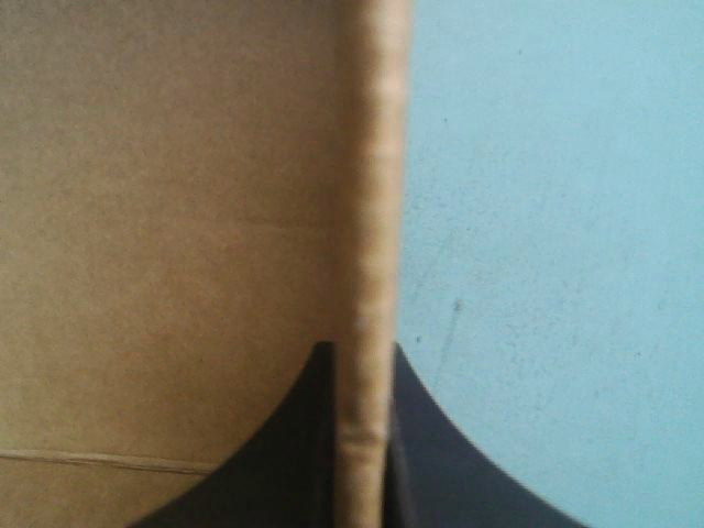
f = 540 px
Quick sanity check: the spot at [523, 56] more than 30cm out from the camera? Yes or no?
Yes

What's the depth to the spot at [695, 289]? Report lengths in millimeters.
403mm

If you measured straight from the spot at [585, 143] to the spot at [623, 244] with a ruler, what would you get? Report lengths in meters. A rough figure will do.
0.08m

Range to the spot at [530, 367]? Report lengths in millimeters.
384mm

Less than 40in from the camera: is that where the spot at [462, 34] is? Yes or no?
Yes

